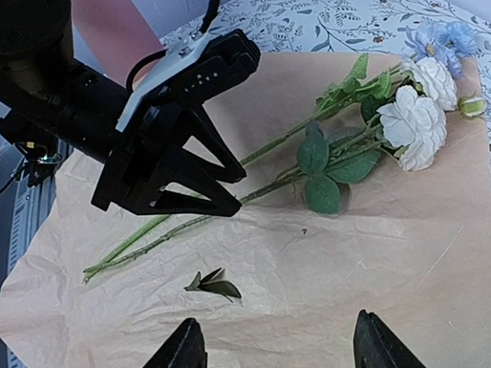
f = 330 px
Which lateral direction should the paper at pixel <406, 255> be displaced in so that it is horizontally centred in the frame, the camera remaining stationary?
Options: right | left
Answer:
left
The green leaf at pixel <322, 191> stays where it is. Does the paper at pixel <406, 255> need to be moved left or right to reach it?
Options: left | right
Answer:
left
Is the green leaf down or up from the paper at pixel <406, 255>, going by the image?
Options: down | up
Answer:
up
